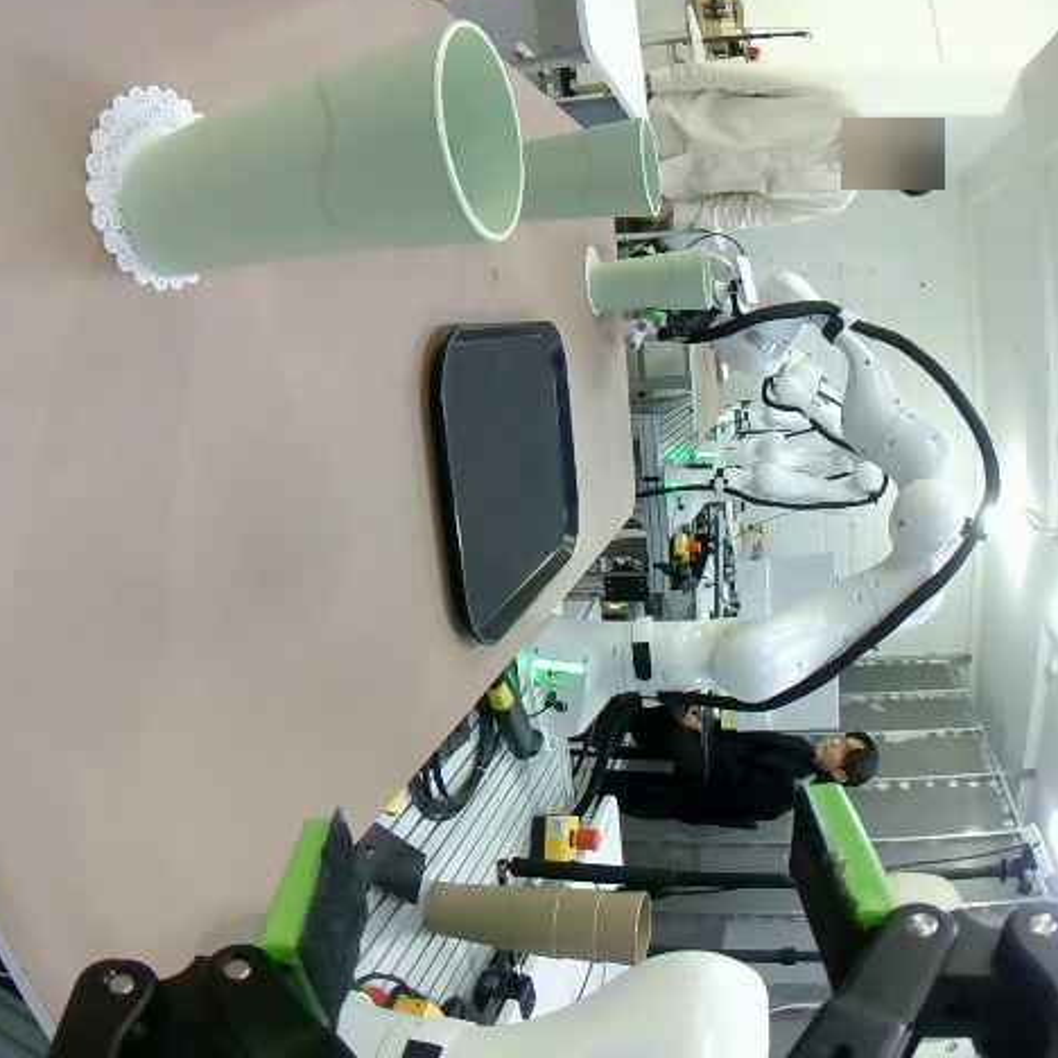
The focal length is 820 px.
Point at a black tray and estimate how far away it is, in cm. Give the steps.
Pixel: (498, 378)
Edge pixels: (493, 325), (520, 616)
Apparent size = √((520 − 493)² + (616 − 325)²) = 292 px
Actual size ≈ 26.4 cm
Distance = focal length × actual size / apparent size = 820 × 26.4 / 292 = 74.1 cm
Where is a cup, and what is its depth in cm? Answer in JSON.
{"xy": [394, 152], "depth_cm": 25.0}
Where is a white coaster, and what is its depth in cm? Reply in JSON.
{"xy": [143, 114], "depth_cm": 28.7}
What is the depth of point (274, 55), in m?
0.37
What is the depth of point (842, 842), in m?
0.12
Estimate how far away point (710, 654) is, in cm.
116.1
